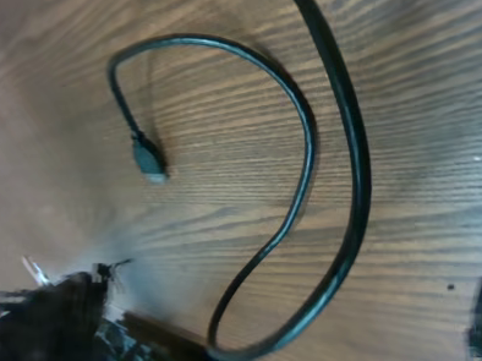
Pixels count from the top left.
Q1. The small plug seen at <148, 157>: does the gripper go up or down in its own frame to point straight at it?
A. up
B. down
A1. B. down

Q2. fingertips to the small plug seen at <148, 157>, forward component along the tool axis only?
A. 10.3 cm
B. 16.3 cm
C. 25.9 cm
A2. B. 16.3 cm

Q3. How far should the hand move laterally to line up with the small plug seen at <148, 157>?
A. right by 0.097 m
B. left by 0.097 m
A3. B. left by 0.097 m

